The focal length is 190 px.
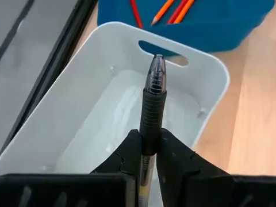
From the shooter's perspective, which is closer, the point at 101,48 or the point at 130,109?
the point at 101,48

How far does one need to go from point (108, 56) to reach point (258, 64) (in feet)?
0.619

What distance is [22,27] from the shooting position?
4.886 ft

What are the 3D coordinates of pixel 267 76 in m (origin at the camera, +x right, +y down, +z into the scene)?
(0.159, -0.033, 0.233)

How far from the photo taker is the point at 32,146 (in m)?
0.178

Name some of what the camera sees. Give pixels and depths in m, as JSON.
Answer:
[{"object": "white bin", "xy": [211, 60], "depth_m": 0.162}]

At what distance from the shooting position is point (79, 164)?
8.68 inches

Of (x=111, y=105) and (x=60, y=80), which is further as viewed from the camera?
(x=111, y=105)

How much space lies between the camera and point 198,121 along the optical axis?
0.731 feet

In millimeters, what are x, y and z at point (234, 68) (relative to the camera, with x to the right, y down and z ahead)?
(123, -45, 242)

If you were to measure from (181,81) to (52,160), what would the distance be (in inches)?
7.04

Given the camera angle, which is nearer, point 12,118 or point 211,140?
point 211,140

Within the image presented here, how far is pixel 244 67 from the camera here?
241 mm

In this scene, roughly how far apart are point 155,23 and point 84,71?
0.476 ft

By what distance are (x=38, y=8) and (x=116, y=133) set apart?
5.759 ft

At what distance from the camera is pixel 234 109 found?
224 mm

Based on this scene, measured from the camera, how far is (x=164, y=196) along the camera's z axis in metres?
0.081

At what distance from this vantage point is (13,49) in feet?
4.662
